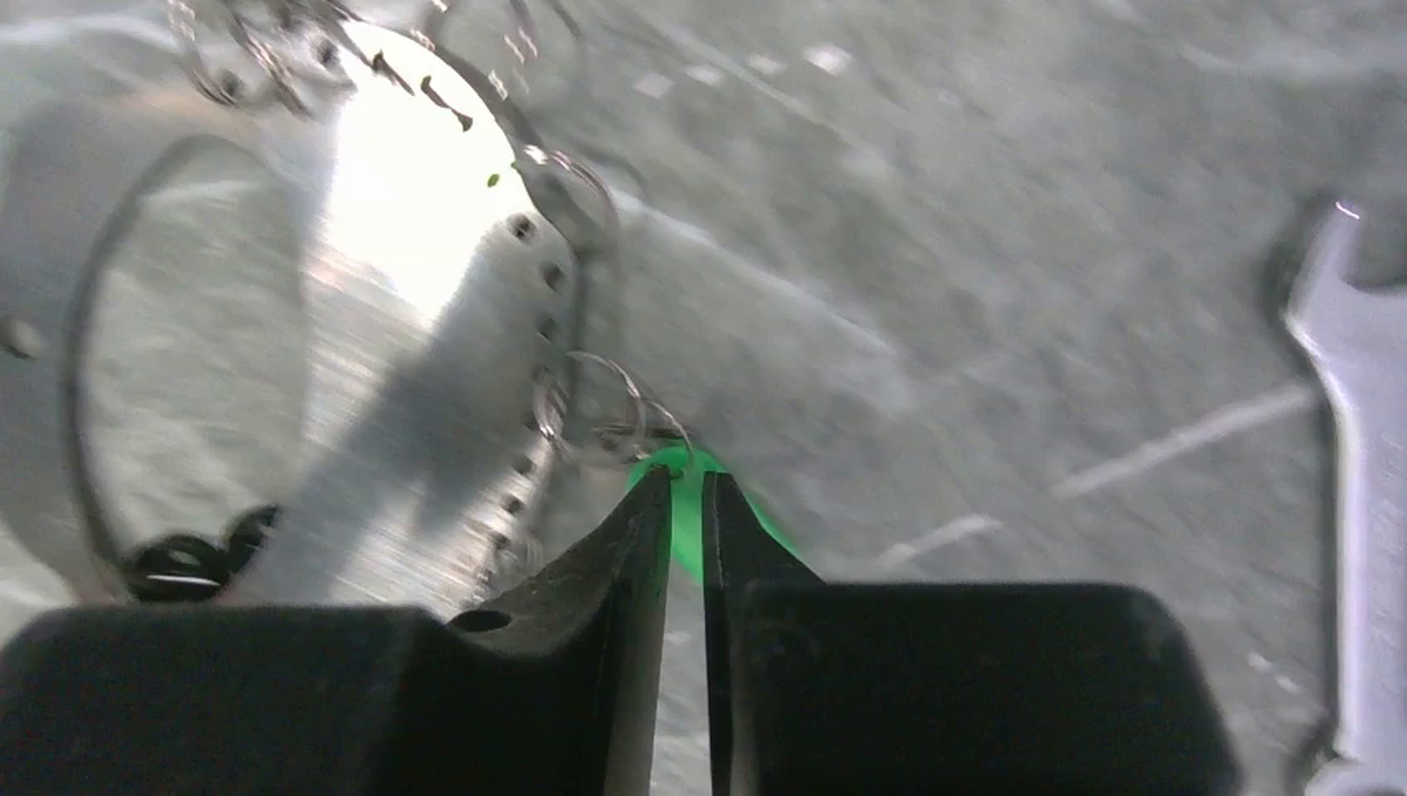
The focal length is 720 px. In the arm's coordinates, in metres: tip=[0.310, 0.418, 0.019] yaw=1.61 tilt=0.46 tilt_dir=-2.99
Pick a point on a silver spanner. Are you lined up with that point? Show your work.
Silver spanner: pixel (1346, 322)
Going straight down, the gripper lands at: (691, 468)
Error right in the picture ~ 0.122 m
Error up in the picture ~ 0.035 m
Picture right, in the arm's axes = (cos(yaw), sin(yaw)) = (cos(1.61), sin(1.61)) = (-0.039, 0.999)
Picture up, in the arm's axes = (-sin(yaw), cos(yaw)) = (-0.999, -0.039)
Move = error right * picture right + error up * picture up = 0.122 * (-0.039, 0.999) + 0.035 * (-0.999, -0.039) = (-0.040, 0.121) m
Target = tip + move = (0.310, 0.418) + (-0.040, 0.121) = (0.270, 0.539) m
Distance to move = sqrt((-0.040)**2 + 0.121**2) = 0.127 m
Lined up (within 0.02 m)? 0.127 >= 0.02, so no
